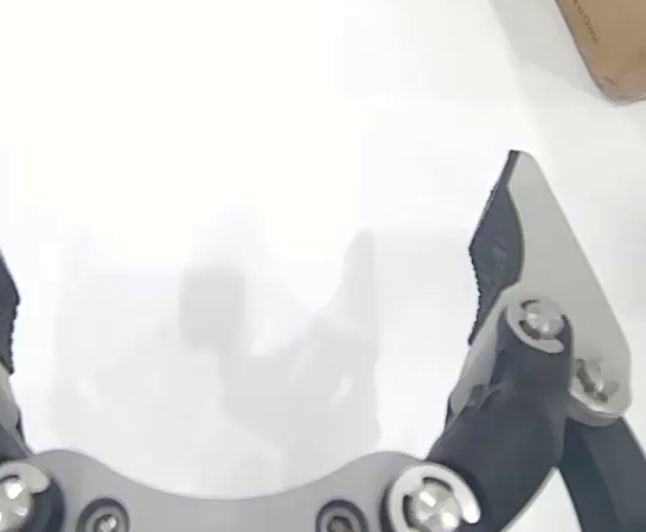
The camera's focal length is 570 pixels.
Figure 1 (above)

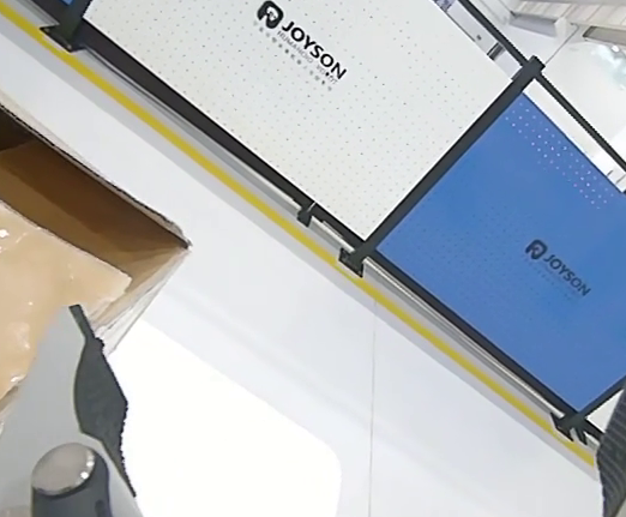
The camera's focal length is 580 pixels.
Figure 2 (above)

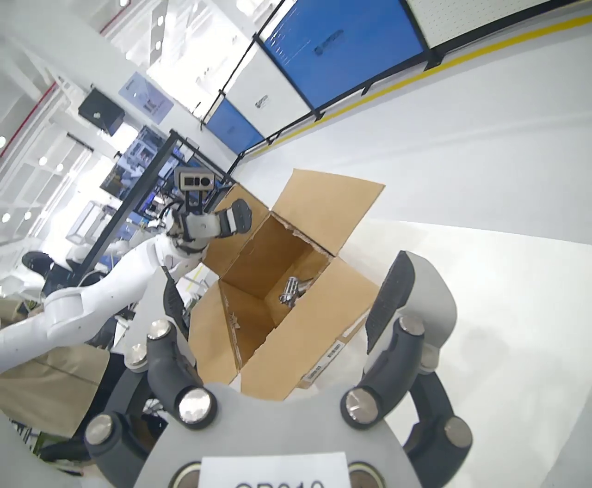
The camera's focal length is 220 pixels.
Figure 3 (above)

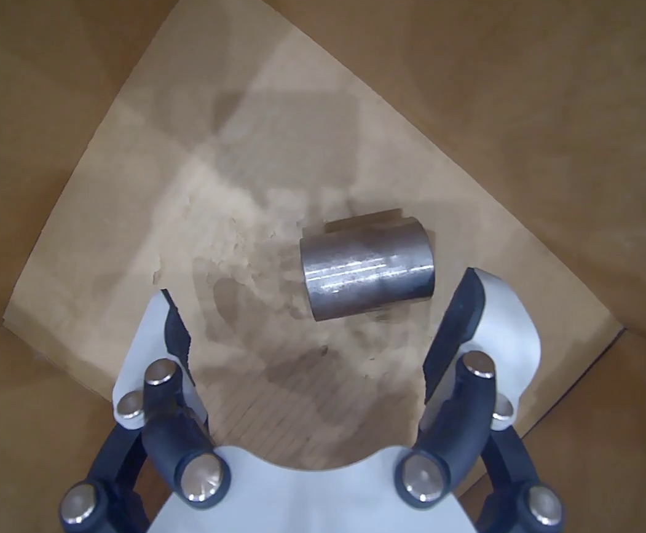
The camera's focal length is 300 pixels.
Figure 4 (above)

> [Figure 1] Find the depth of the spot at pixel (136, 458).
about 21.0 centimetres
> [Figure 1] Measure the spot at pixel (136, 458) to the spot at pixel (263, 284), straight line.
about 7.6 centimetres
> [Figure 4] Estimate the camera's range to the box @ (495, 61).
about 7.7 centimetres
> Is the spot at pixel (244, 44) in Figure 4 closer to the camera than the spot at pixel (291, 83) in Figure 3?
yes
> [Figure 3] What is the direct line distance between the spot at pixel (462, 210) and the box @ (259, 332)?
about 107.8 centimetres
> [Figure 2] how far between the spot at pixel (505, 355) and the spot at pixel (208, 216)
about 158.3 centimetres
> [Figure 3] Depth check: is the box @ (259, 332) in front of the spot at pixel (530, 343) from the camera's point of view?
no
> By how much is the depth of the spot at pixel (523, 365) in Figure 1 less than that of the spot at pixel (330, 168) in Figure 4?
5.6 centimetres
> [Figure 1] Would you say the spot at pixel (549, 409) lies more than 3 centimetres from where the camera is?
yes
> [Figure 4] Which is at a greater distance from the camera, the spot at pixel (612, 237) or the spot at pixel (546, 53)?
the spot at pixel (612, 237)
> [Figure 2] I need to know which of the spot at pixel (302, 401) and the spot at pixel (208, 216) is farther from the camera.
the spot at pixel (208, 216)
